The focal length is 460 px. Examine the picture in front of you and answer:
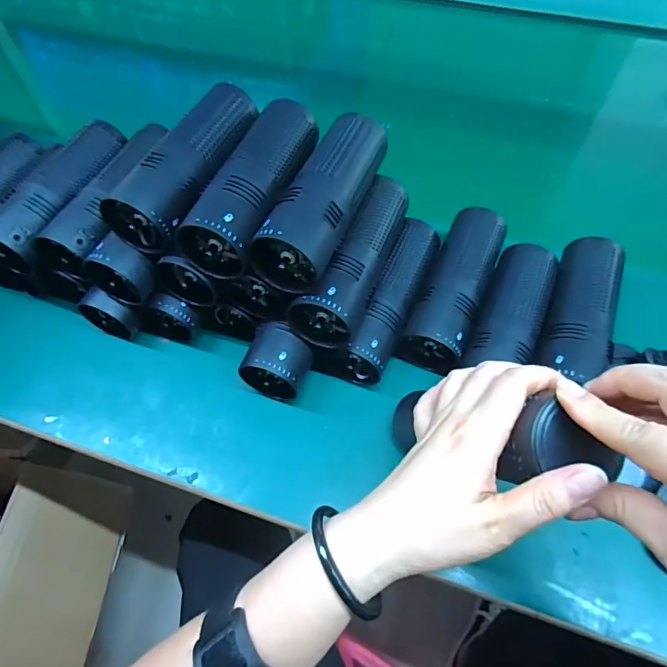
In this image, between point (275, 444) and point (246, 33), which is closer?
point (275, 444)

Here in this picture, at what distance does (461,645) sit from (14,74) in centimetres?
183.4

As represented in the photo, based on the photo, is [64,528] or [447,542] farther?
[64,528]

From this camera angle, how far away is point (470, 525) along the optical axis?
22.3 centimetres

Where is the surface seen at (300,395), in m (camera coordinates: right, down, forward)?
(-0.030, 0.055, 0.416)

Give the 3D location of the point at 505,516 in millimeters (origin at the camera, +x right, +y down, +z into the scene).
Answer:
(81, 86, 218)

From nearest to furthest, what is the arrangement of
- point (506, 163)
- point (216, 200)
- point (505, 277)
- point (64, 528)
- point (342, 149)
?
point (216, 200) < point (342, 149) < point (505, 277) < point (64, 528) < point (506, 163)

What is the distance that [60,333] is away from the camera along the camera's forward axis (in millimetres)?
461

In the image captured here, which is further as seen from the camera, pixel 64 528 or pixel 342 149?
pixel 64 528

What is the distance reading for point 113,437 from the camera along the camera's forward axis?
40.3 centimetres

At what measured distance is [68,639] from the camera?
709mm

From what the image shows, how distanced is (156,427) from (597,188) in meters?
2.331

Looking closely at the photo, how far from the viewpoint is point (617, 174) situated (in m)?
2.077

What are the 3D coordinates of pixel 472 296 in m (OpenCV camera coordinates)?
(0.123, -0.033, 0.412)

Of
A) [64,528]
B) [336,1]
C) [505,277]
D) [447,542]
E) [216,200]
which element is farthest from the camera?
[336,1]

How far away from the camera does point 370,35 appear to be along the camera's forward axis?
1955 mm

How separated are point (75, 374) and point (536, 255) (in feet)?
1.472

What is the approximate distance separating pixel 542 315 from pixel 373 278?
156mm

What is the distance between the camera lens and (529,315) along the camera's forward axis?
0.402 meters

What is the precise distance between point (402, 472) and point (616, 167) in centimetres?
233.3

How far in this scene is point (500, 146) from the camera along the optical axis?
2.148 m

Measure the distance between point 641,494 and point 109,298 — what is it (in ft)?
1.356

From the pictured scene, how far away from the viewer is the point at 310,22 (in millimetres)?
1912
